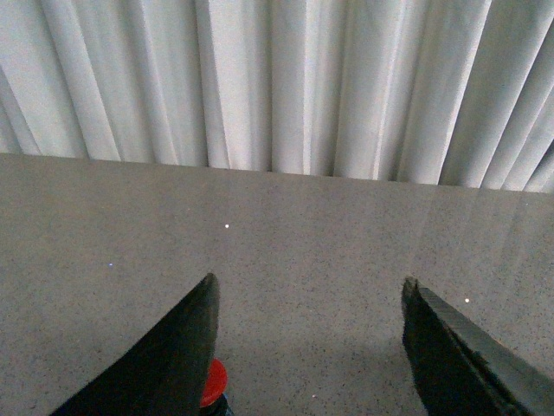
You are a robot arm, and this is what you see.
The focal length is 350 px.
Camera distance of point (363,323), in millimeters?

389

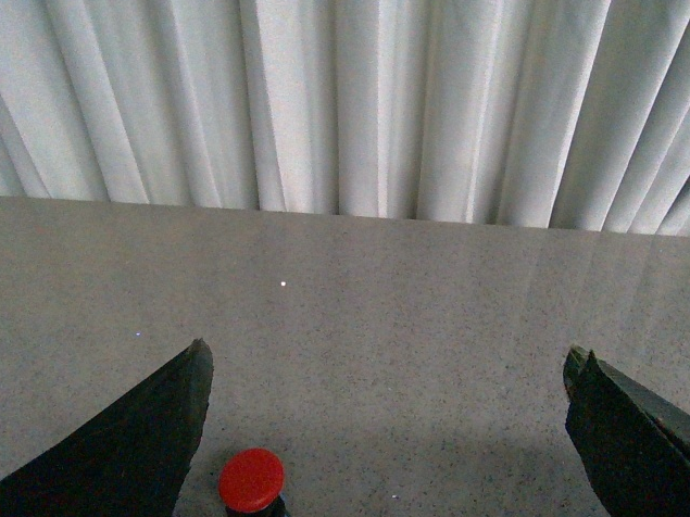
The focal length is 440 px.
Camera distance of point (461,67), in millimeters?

577

